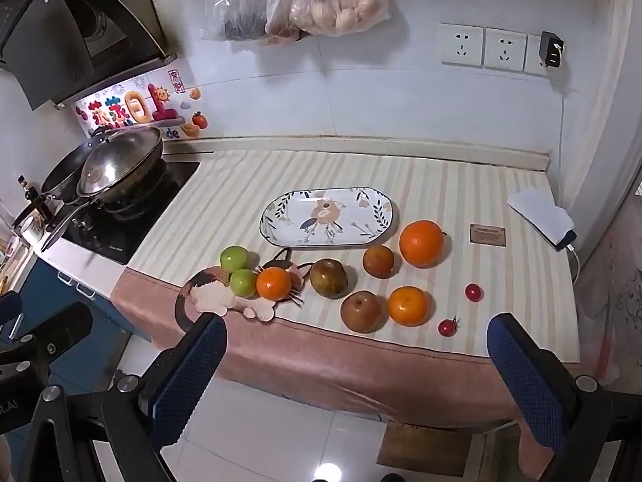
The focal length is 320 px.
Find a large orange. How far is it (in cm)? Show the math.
Position in the image: (419, 243)
Endpoints: (421, 220), (421, 267)
Apparent size = 267 - 220 = 47 px
True size ≈ 8.1 cm
Distance = focal length × true size / apparent size = 320 × 8.1 / 47 = 55.1 cm
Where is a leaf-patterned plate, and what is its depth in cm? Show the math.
Position in the image: (313, 217)
Endpoints: (260, 219), (392, 215)
Apparent size = √((392 - 260)² + (219 - 215)²) = 132 px
True size ≈ 27.6 cm
Distance = focal length × true size / apparent size = 320 × 27.6 / 132 = 66.9 cm
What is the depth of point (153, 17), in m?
0.568
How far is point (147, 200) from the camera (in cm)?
75.9
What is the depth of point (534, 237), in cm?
56.7
